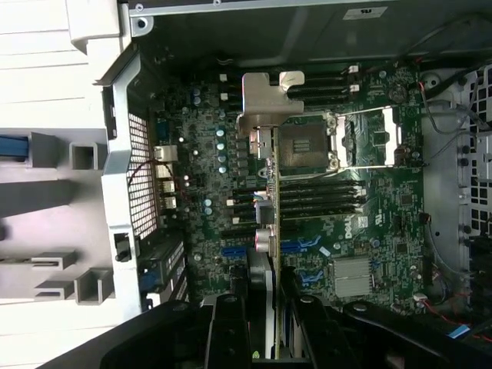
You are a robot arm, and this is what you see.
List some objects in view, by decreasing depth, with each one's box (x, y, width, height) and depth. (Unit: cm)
green motherboard: [155, 65, 269, 247]; 35.7 cm
silver heatsink: [334, 257, 37, 41]; 35.2 cm

